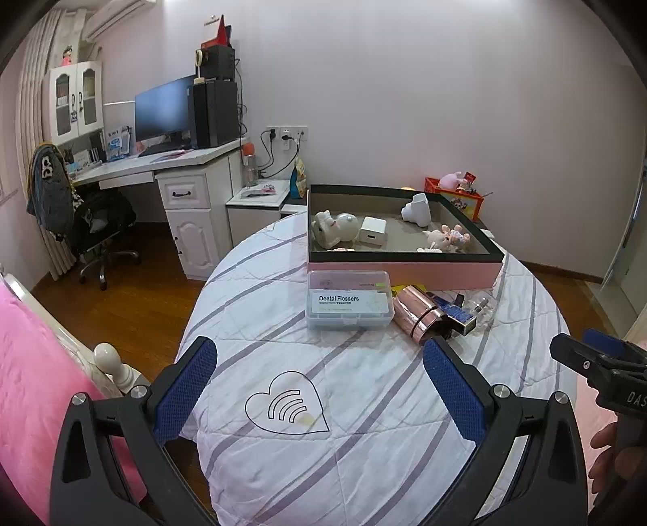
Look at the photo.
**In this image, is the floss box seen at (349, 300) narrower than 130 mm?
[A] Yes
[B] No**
A

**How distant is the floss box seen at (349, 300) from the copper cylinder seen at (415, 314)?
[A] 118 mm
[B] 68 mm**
B

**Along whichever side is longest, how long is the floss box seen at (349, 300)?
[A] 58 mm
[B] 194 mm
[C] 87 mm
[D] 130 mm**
C

